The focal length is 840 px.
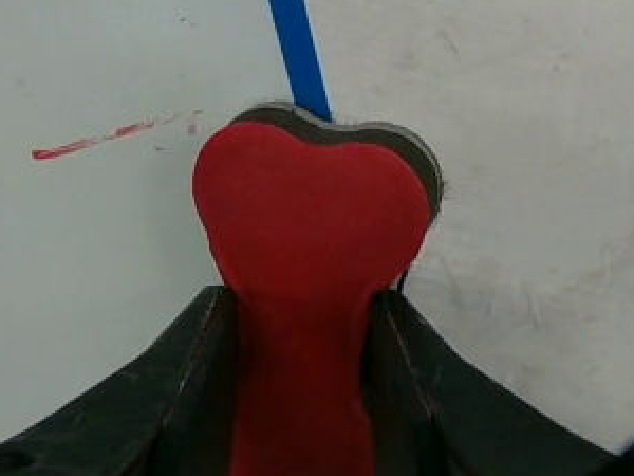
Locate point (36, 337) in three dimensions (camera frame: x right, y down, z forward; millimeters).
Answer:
(-56, 20, 167)

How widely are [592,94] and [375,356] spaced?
17.2 centimetres

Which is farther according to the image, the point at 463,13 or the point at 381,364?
the point at 463,13

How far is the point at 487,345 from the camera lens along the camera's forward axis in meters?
0.257

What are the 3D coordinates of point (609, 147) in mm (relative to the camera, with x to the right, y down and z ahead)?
(92, -29, 262)

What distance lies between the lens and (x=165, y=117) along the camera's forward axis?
0.486ft

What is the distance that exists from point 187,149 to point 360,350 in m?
0.048

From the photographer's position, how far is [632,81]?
26.4 centimetres

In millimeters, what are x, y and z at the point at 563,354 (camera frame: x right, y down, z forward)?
(75, 35, 256)

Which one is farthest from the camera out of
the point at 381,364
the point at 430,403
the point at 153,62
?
the point at 153,62

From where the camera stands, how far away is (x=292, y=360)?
14.1cm

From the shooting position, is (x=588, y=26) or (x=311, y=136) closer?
(x=311, y=136)

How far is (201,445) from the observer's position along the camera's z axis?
96 millimetres

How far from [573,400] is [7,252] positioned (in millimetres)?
173

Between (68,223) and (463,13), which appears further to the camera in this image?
(463,13)

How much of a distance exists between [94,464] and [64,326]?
100mm

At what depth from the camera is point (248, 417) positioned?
0.147 meters

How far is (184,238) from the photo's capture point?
0.161 metres

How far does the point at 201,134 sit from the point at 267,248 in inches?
1.15

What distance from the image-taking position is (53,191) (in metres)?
0.152

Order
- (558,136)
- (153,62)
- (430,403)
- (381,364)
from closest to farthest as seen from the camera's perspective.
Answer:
(430,403) < (381,364) < (153,62) < (558,136)

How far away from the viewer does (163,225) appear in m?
0.159
